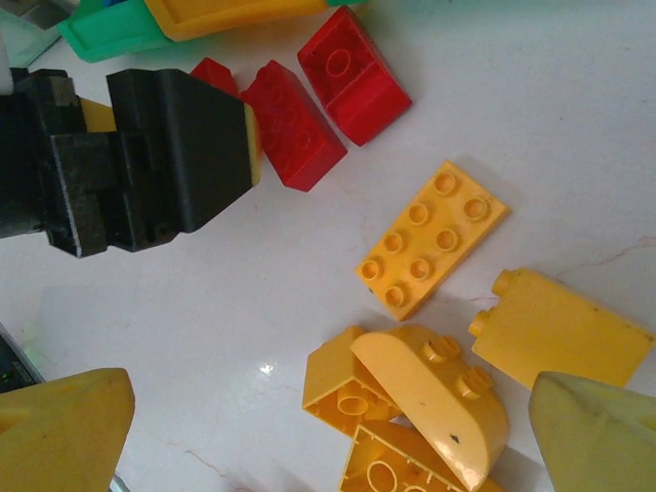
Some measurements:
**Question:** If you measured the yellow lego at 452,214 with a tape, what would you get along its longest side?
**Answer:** 6.2 centimetres

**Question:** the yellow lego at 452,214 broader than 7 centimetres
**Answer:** no

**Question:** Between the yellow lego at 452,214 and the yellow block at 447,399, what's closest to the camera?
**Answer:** the yellow block

